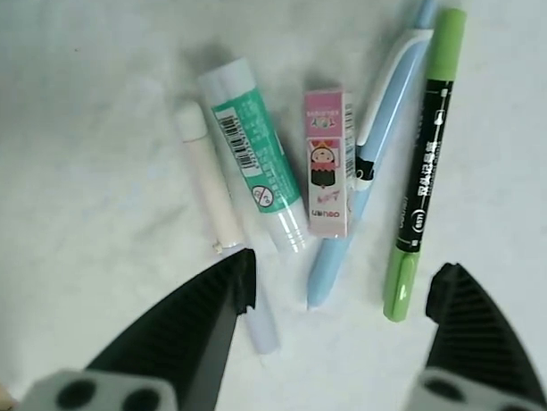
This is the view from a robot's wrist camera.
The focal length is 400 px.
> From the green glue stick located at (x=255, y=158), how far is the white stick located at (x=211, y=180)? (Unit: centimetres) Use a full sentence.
The white stick located at (x=211, y=180) lies at a distance from the green glue stick located at (x=255, y=158) of about 2.4cm.
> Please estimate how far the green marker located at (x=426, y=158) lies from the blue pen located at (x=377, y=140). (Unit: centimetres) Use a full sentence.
From the green marker located at (x=426, y=158) to the blue pen located at (x=377, y=140) it is 2.3cm.
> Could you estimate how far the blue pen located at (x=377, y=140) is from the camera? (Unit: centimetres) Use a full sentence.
From where the picture was taken, the blue pen located at (x=377, y=140) is about 16.2cm away.
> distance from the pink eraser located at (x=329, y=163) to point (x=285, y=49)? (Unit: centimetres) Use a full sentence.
From the pink eraser located at (x=329, y=163) to point (x=285, y=49) it is 4.9cm.
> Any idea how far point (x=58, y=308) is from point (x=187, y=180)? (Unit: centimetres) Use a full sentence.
Point (x=58, y=308) and point (x=187, y=180) sit about 9.2cm from each other.
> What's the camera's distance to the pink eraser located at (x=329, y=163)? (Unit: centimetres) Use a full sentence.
Along the camera's viewing axis, the pink eraser located at (x=329, y=163) is 15.3cm out.
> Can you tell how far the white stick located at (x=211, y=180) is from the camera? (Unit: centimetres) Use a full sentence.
The white stick located at (x=211, y=180) appears at a camera distance of 16.5cm.
